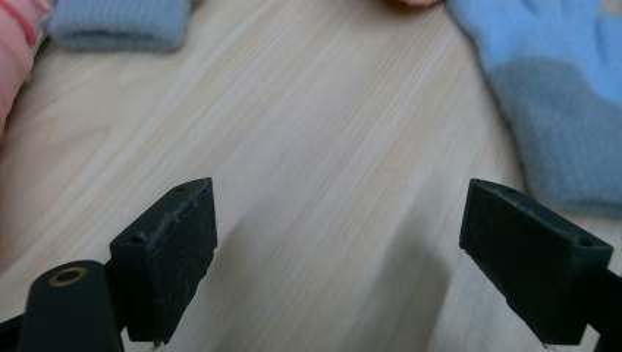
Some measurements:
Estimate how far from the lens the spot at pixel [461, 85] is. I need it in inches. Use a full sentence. The spot at pixel [461, 85] is at a depth of 5.7 in.
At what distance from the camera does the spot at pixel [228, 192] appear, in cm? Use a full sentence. The depth of the spot at pixel [228, 192] is 11.8 cm.
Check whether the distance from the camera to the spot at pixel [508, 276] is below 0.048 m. No
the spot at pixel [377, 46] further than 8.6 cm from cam Yes
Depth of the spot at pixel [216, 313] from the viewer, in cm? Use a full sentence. From the lens, the spot at pixel [216, 313] is about 10.0 cm away.
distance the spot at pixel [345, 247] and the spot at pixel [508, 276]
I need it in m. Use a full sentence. The real-world distance between the spot at pixel [345, 247] and the spot at pixel [508, 276] is approximately 0.050 m.
